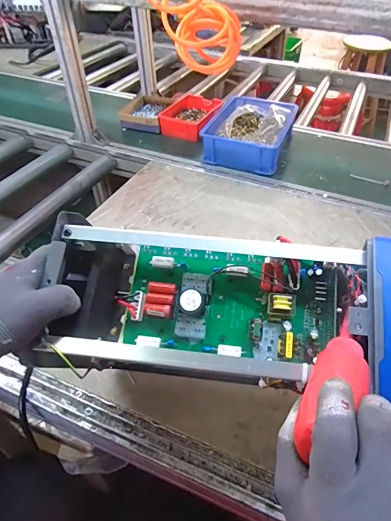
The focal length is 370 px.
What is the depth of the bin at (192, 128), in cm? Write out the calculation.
Opposite edges: (157, 115), (213, 115)
Physical span: about 17.6 cm
Span in pixels = 213 - 157 = 56 px
Distance from the camera = focal length * physical span / span in pixels = 370 * 17.6 / 56 = 116.3 cm
